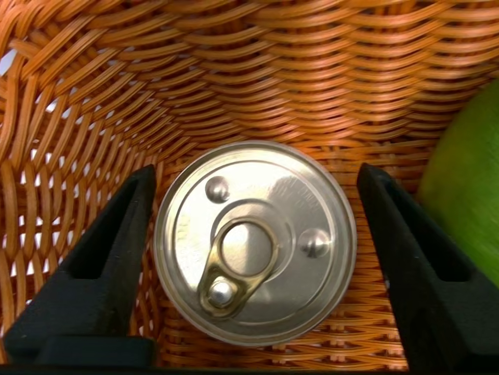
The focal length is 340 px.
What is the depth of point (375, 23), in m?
0.095
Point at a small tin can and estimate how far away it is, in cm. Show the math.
Location: (257, 238)
Edges: (255, 141), (255, 345)
Span in pixels = 345 - 141 = 204 px
Actual span: about 6.8 cm
Depth = focal length * actual span / span in pixels = 340 * 6.8 / 204 = 11.3 cm
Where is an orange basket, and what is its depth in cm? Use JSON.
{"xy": [141, 82], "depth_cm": 12.1}
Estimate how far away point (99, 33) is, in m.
0.101
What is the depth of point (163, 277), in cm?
11.5
